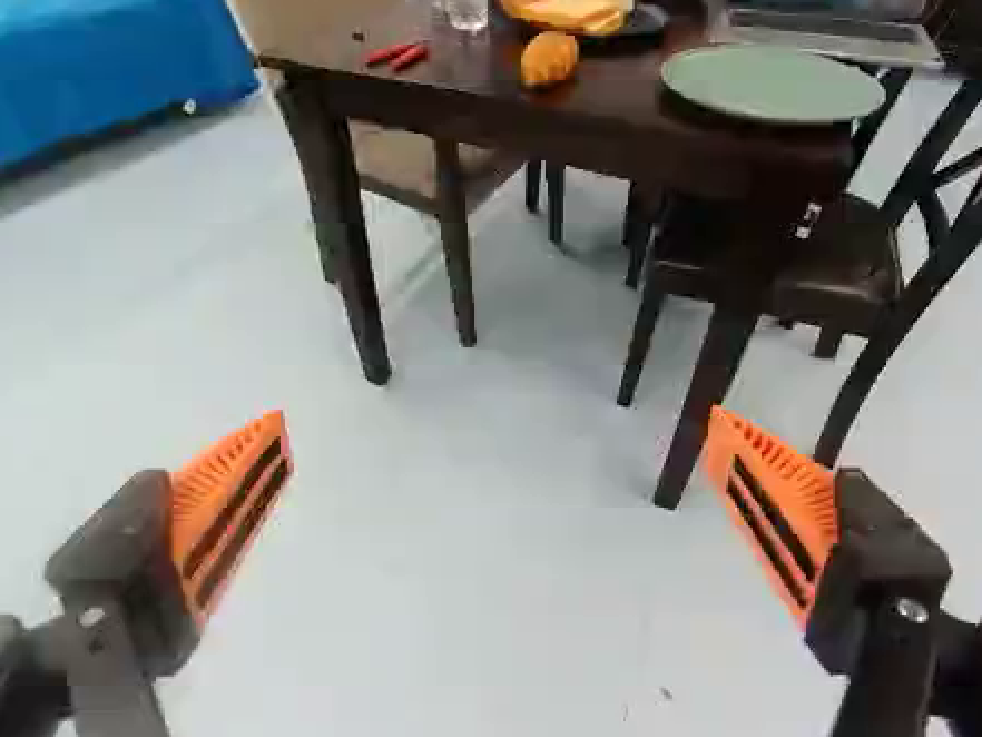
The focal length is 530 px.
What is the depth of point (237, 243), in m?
1.625
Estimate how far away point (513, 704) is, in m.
0.743
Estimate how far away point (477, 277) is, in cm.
146.9
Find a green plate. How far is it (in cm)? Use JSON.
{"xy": [767, 83], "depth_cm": 63.5}
